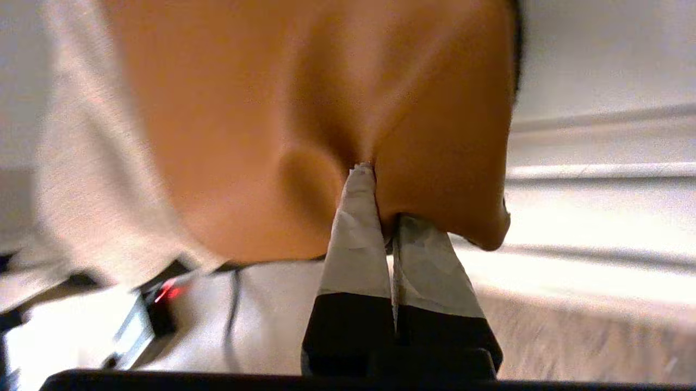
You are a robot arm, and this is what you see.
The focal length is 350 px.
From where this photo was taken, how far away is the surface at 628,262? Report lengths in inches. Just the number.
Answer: 6
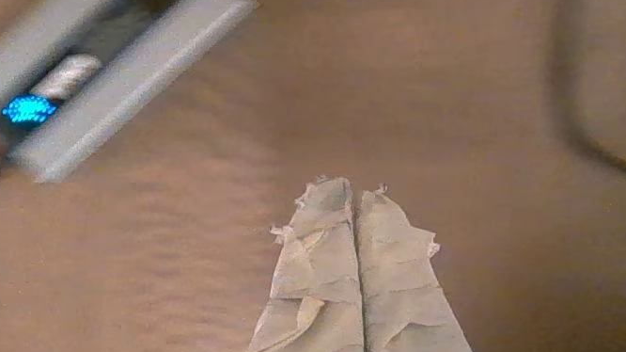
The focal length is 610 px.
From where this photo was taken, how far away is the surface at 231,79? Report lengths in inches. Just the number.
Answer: 20
